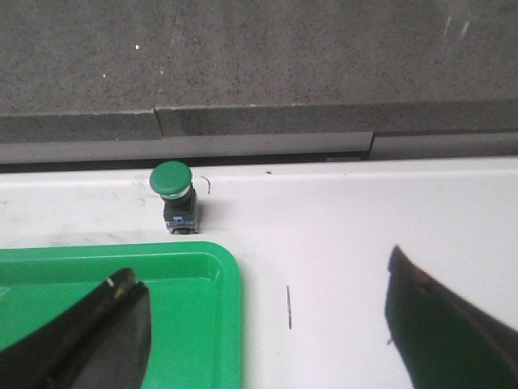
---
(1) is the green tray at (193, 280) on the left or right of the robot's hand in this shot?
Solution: left
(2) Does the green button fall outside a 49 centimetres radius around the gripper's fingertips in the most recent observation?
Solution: no
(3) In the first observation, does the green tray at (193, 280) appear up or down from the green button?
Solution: down
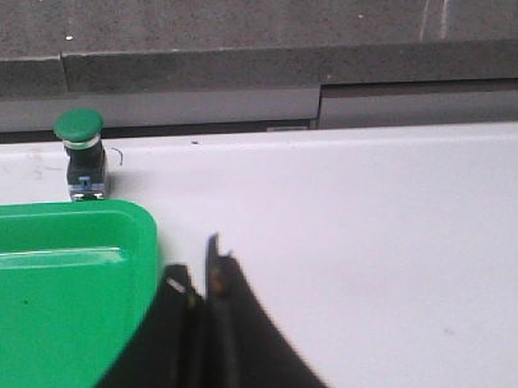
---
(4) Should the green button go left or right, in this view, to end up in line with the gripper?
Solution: right
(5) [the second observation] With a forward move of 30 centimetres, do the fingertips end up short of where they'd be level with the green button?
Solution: yes
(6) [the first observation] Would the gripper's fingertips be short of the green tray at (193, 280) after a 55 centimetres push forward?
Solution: no
